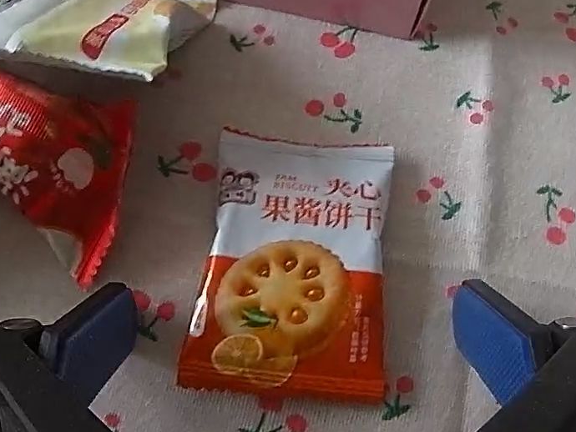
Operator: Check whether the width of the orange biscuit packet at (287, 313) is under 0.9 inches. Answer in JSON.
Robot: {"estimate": false}
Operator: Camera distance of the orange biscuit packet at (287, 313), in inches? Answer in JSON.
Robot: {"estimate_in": 5.8}
